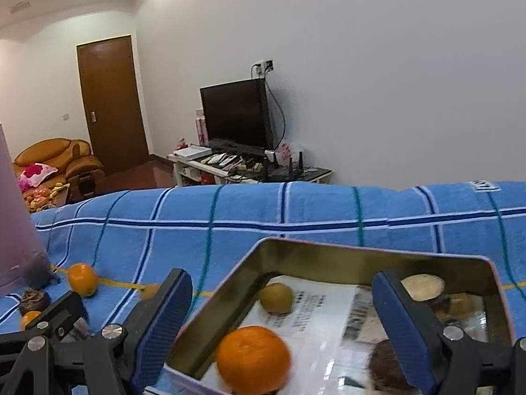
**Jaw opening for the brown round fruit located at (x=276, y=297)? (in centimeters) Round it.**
3

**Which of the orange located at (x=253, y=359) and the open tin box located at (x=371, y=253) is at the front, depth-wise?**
orange

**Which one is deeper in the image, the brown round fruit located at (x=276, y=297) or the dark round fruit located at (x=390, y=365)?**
brown round fruit

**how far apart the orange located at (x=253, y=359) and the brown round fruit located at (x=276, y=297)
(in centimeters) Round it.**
7

